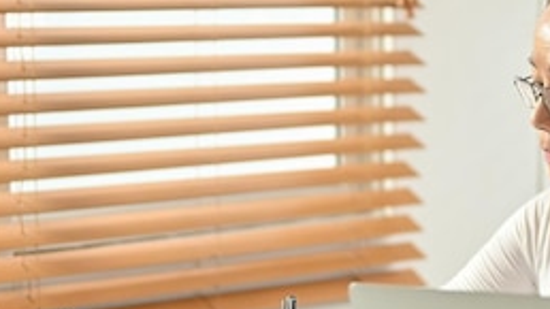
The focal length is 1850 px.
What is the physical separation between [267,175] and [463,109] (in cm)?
50

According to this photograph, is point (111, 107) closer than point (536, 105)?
No

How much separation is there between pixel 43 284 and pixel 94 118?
0.97ft

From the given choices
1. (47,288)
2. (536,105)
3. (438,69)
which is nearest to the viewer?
(536,105)

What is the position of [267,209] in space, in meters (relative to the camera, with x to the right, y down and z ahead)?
(-0.01, 0.10, 3.19)

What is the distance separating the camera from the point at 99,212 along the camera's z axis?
305cm

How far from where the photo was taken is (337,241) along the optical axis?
329cm

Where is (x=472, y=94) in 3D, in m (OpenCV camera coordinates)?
(0.38, -0.11, 3.52)

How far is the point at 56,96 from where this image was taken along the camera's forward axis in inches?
115

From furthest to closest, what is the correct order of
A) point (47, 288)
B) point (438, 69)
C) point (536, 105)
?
1. point (438, 69)
2. point (47, 288)
3. point (536, 105)

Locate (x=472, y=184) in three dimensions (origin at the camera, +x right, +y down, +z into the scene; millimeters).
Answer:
(380, 57, 3550)

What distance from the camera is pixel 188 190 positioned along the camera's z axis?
3.08 meters

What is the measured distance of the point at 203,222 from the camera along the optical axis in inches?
122

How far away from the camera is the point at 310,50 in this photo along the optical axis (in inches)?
131

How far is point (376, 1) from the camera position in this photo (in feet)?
10.9

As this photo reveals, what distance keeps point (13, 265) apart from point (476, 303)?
1287 mm

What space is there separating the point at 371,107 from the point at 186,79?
0.37 meters

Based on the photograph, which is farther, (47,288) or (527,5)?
(527,5)

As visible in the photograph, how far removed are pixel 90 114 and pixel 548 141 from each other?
99 centimetres

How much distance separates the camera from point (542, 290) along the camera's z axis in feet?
7.99

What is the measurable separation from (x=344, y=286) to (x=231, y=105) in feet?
1.31

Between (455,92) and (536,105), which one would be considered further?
(455,92)

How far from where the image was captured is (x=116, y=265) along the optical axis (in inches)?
118
